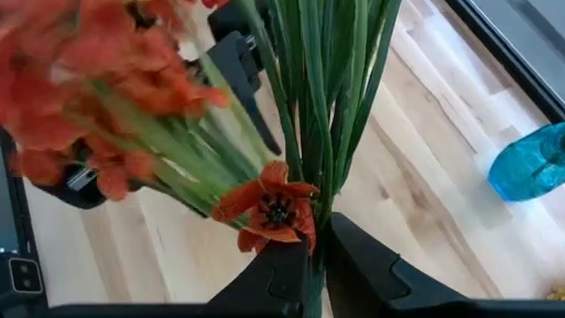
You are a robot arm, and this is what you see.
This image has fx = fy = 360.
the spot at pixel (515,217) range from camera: 18 inches.
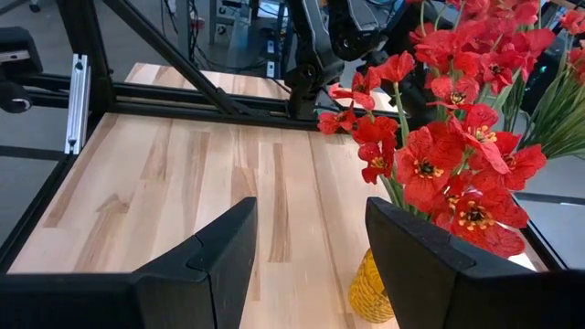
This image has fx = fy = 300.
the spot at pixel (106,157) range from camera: 18 inches.
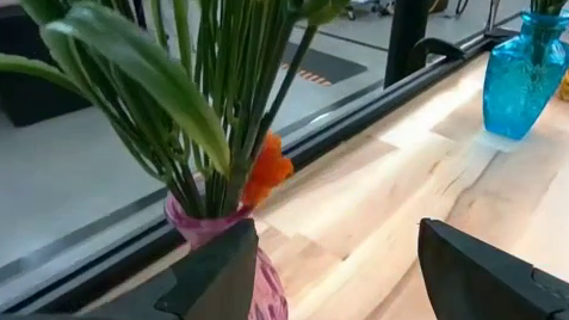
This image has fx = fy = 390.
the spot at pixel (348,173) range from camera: 14 inches.
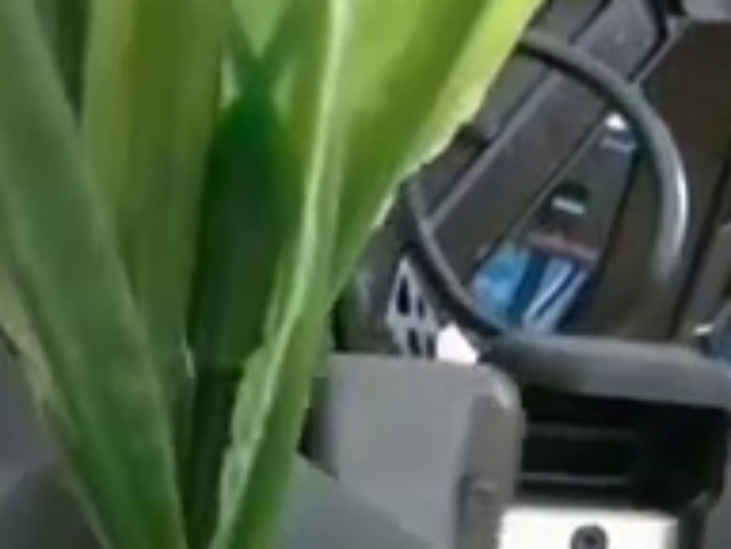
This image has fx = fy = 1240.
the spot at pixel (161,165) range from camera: 3 inches.
